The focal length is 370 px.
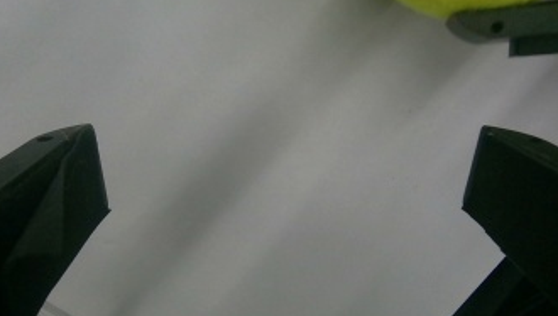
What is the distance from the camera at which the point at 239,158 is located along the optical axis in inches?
6.60

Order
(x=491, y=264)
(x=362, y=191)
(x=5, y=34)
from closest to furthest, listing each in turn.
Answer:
(x=5, y=34) < (x=362, y=191) < (x=491, y=264)

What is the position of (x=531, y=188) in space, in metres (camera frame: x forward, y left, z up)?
(0.076, -0.052, -0.006)

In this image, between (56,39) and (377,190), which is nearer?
(56,39)

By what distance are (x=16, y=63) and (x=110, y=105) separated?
0.128ft

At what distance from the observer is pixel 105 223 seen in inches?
6.37

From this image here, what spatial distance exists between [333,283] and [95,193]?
0.14m

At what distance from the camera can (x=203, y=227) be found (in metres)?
0.17

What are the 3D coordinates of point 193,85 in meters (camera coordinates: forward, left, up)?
(0.159, 0.037, 0.032)

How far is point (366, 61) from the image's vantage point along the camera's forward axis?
0.17 m

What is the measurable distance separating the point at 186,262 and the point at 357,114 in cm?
10.7

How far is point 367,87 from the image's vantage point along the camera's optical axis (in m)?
0.17

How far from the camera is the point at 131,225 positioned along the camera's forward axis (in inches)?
6.46

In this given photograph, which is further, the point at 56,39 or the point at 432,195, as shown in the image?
the point at 432,195

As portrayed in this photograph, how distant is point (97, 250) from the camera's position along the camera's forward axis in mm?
163

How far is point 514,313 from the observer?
209mm

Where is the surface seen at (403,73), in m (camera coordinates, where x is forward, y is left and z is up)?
(0.175, -0.059, 0.040)

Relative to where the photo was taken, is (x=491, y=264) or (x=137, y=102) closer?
(x=137, y=102)

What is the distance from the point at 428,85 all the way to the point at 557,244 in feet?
0.40

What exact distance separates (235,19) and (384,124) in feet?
0.28

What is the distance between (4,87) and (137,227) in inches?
3.11

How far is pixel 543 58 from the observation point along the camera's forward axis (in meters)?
0.19

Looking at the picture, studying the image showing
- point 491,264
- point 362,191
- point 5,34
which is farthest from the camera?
point 491,264
